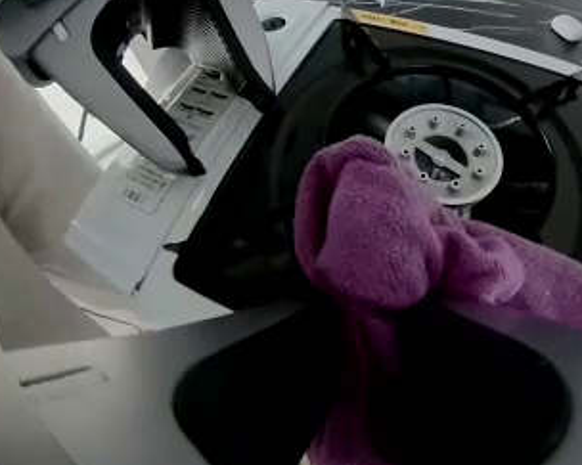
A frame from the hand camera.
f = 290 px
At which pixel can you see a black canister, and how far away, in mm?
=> no black canister visible
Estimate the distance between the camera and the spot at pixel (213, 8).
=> 126 mm
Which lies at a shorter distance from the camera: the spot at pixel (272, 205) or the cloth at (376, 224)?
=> the cloth at (376, 224)
